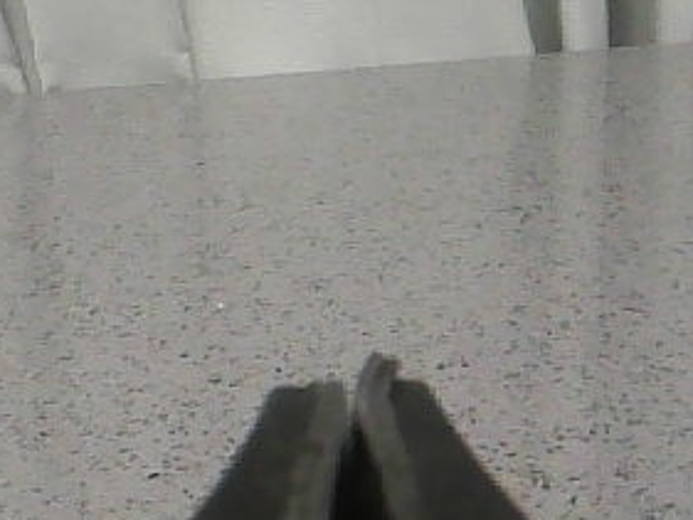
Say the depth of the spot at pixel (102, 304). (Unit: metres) roughly 0.410 m
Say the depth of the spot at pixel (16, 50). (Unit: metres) roughly 0.673 m
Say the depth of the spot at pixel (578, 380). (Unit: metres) roughly 0.337 m
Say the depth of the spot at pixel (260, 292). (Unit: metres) roughly 0.409 m
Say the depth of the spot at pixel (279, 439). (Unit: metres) roughly 0.104 m
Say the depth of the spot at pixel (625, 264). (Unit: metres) roughly 0.407 m
